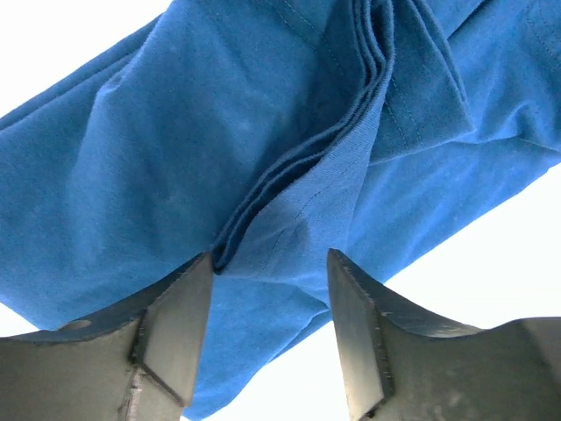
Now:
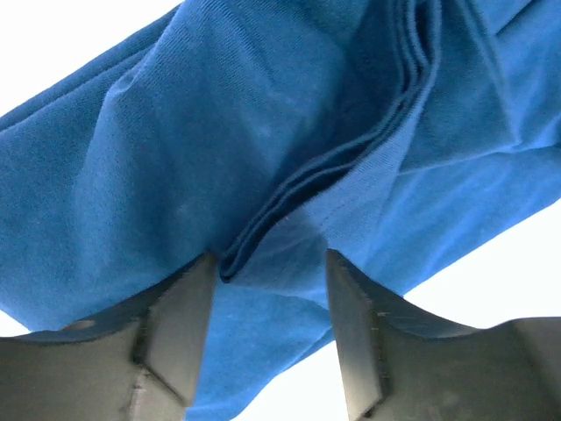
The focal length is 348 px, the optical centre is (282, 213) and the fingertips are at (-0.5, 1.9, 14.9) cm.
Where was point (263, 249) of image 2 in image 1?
[249, 239]
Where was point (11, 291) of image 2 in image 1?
[11, 282]
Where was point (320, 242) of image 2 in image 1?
[301, 230]
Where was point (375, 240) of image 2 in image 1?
[355, 229]
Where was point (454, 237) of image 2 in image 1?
[429, 225]
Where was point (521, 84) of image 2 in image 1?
[479, 79]
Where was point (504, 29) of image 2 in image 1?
[459, 29]
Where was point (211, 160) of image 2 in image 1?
[196, 153]
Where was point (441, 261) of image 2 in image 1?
[419, 249]
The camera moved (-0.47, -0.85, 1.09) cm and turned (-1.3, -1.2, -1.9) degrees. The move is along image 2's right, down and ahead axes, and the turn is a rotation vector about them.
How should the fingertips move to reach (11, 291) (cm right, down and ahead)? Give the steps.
Same point in image 1: (11, 282)
Lens distortion: small
Without the rotation = (11, 282) rotated by (1.3, 1.2, 1.9) degrees = (22, 264)
Parallax in y = 264 - 291 = -27 px
Pixels from centre = 264 - 213 = 51 px
Depth = (focal length * move down - pixels from centre * move ahead) / parallax = (348 * (-0.85) - 51 * 1.09) / (-27) = (-295.8 - 55.59) / (-27) = -351.39 / (-27) = 13.0 cm
Right of the camera ~ -10.3 cm
Down from the camera ~ 3.0 cm
From the fingertips = (right, down, depth) - fingertips = (-10.3, 3.0, 13.0) - (-0.5, 1.9, 14.9) = (-9.8, 1.1, -1.9) cm
Would the fingertips close on that exact spot? no
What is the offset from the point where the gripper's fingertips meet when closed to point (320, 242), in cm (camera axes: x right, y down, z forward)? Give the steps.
Same point in image 1: (301, 230)
Lens distortion: small
Without the rotation = (301, 230) rotated by (1.3, 1.2, 1.9) degrees = (308, 223)
Parallax in y = 223 - 242 = -19 px
Pixels from centre = 223 - 213 = 10 px
Depth = (focal length * move down - pixels from centre * move ahead) / parallax = (348 * (-0.85) - 10 * 1.09) / (-19) = (-295.8 - 10.9) / (-19) = -306.7 / (-19) = 16.1 cm
Right of the camera = (x - centre x) * depth / focal length = (320 - 282) * 16.1 / 348 = 1.8 cm
Down from the camera = (y - centre y) * depth / focal length = (242 - 213) * 16.1 / 348 = 1.3 cm
From the fingertips = (right, down, depth) - fingertips = (1.8, 1.3, 16.1) - (-0.5, 1.9, 14.9) = (2.3, -0.6, 1.2) cm
Would the fingertips close on that exact spot? maybe
